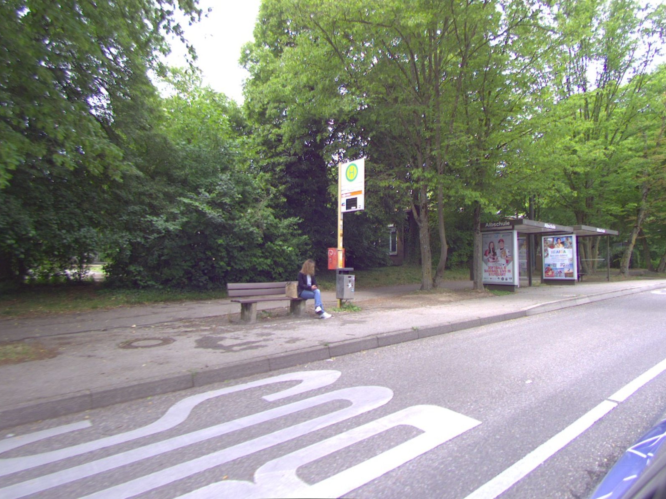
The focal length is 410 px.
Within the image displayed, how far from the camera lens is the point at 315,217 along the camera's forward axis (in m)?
17.5

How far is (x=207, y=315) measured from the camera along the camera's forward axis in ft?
30.0

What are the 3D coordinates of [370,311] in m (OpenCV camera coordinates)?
(0.84, 1.35, 9.44)

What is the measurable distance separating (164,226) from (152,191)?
7.09ft

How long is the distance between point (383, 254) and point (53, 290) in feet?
48.8

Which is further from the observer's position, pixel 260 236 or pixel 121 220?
pixel 260 236

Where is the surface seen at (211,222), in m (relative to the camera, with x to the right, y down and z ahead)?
(-3.99, -0.84, 13.32)

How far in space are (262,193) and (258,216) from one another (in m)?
2.13

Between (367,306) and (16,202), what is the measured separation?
9.48 m

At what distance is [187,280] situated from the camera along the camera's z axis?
46.2ft

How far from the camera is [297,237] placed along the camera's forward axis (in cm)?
1623

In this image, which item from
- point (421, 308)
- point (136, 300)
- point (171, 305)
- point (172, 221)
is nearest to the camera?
point (421, 308)

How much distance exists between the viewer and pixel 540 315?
31.5ft

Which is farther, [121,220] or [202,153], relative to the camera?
[202,153]

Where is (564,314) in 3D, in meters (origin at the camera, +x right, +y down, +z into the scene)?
(5.25, 1.42, 9.75)

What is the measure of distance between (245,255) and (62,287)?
6.09m

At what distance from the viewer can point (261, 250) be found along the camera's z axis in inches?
600

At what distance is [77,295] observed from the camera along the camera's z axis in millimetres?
11694

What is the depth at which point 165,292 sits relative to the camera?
12.7m

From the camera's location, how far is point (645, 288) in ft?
51.1

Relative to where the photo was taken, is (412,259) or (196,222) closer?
(196,222)

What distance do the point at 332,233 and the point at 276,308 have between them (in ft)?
27.2

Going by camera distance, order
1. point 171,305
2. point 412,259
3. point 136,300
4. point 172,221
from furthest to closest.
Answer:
1. point 412,259
2. point 172,221
3. point 136,300
4. point 171,305
